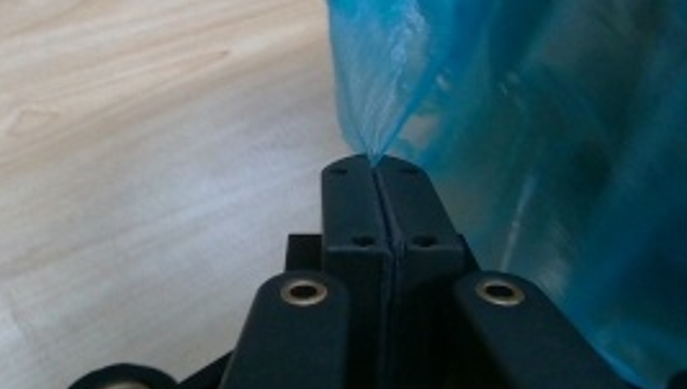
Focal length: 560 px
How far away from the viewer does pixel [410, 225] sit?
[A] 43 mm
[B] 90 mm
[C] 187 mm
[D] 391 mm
B
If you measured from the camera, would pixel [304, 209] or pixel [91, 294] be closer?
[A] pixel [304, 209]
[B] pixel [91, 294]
B
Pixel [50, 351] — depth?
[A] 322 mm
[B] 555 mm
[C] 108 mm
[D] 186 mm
D
